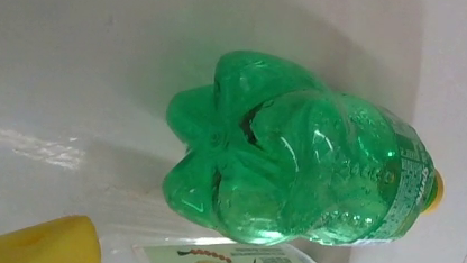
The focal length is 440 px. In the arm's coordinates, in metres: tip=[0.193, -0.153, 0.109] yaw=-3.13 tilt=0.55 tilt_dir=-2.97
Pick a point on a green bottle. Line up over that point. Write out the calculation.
Green bottle: at (292, 157)
Where the gripper would land: (199, 140)
Gap right in the picture ≈ 0.022 m
Gap up in the picture ≈ -0.005 m
Picture right, in the arm's axes = (cos(yaw), sin(yaw)) = (cos(-3.13), sin(-3.13)) = (-1.000, -0.012)
Picture up, in the arm's axes = (-sin(yaw), cos(yaw)) = (0.012, -1.000)
Move = gap right × picture right + gap up × picture up = 0.022 × (-1.000, -0.012) + (-0.005) × (0.012, -1.000) = (-0.022, 0.005) m
New position = tip + move = (0.193, -0.153) + (-0.022, 0.005) = (0.171, -0.148) m
Length of the move = √((-0.022)² + 0.005²) = 0.023 m
Lined up before moving (within 0.02 m)? 0.023 ≥ 0.02, so no
